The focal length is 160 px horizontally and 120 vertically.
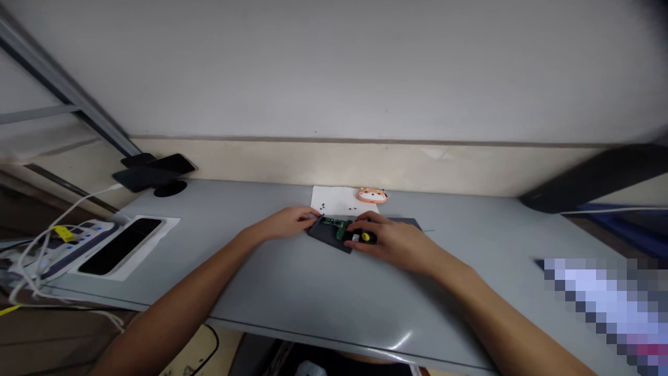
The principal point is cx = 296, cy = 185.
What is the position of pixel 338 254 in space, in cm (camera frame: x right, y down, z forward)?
(8.1, 17.8, 31.7)

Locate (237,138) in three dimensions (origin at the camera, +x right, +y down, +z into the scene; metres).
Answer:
(-0.141, -0.144, 0.389)

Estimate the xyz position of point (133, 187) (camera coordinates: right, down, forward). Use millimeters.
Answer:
(-407, 9, 407)

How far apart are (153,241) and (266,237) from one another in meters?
0.28

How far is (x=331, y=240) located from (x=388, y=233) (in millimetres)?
128

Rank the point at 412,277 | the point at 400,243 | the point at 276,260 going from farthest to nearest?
1. the point at 276,260
2. the point at 412,277
3. the point at 400,243

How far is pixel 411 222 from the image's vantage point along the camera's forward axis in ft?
1.13

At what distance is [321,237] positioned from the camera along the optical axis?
0.35 meters

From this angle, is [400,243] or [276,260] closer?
[400,243]

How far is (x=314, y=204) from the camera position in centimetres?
42.3

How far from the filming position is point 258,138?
387 millimetres

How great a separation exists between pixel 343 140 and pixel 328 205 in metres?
0.21

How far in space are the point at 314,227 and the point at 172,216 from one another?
1.196 feet

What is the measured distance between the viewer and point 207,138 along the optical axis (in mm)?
407

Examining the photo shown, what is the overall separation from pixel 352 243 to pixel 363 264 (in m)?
0.06

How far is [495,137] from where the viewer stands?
1019 millimetres

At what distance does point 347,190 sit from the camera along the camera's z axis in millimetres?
457

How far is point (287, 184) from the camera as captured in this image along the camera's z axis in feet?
1.64

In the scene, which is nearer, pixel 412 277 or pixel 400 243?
pixel 400 243

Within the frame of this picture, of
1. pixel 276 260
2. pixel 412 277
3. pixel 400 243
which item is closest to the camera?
pixel 400 243

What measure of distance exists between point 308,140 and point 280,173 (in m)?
0.15

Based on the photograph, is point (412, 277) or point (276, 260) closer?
point (412, 277)

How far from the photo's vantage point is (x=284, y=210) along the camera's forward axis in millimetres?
322
